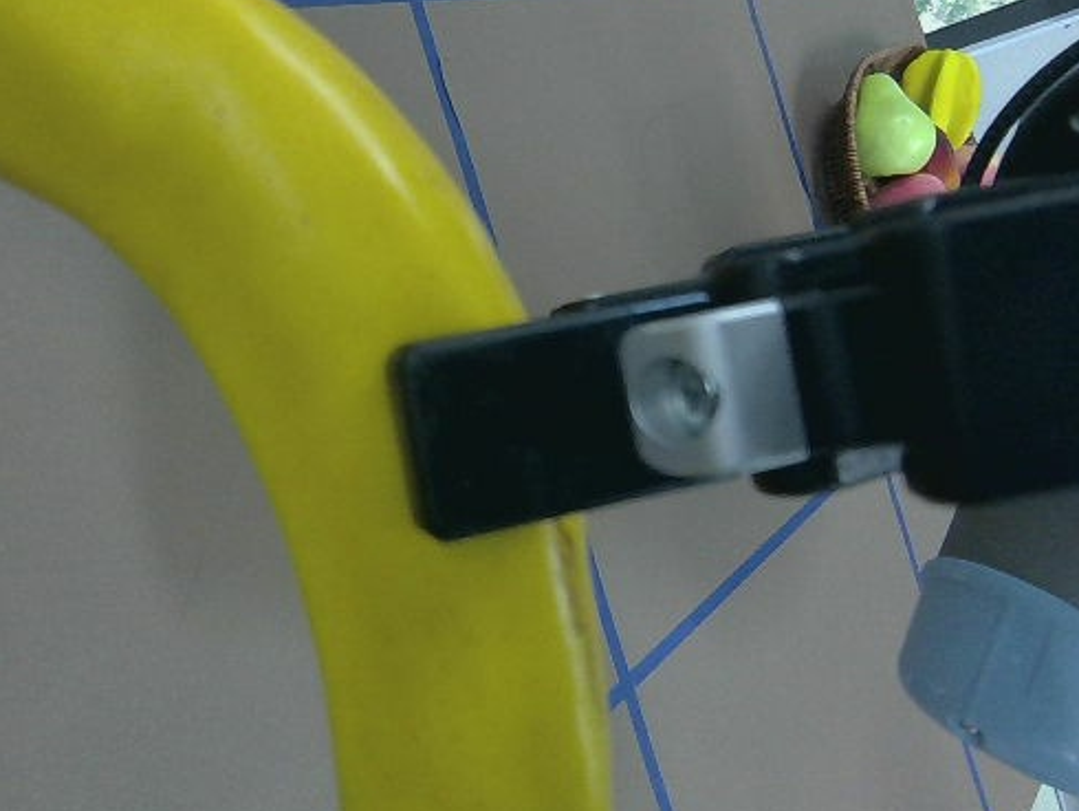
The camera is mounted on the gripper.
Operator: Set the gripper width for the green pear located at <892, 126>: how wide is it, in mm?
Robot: 61 mm.
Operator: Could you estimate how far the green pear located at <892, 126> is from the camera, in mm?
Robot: 816 mm.
